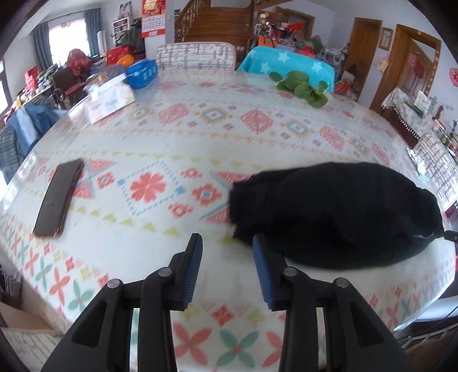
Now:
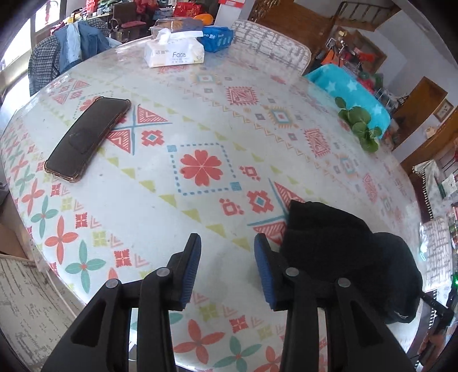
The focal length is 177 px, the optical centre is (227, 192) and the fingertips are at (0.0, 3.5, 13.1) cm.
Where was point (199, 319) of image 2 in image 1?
[181, 320]
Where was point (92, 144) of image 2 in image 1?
[62, 203]
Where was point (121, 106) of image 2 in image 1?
[76, 165]
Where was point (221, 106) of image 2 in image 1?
[155, 131]
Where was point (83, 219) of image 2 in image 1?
[70, 263]
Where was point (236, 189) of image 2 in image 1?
[181, 193]
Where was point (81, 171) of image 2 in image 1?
[60, 226]
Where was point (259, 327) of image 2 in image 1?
[247, 314]
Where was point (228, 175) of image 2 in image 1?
[171, 184]
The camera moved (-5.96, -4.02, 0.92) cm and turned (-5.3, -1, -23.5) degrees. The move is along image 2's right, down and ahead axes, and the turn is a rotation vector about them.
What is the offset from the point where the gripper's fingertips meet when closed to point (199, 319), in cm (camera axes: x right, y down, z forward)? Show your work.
Same point in image 1: (181, 320)
Lens distortion: too large to triangulate
Depth ~ 13.9 cm
Right of the camera ~ -2.8 cm
Down from the camera ~ 12.6 cm
Offset = (right, down, depth) - fingertips = (-2.8, 12.6, 13.9) - (0.0, 3.5, 13.1) = (-2.8, 9.1, 0.8) cm
Between the fingers? no
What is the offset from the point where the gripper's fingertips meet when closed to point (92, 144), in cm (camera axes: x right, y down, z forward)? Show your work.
Same point in image 1: (62, 203)
Lens distortion: too large to triangulate
Depth ~ 17.8 cm
Right of the camera ~ -18.2 cm
Down from the camera ~ -6.5 cm
Offset = (right, down, depth) - fingertips = (-18.2, -6.5, 17.8) - (0.0, 3.5, 13.1) = (-18.2, -10.0, 4.7) cm
Between the fingers? no
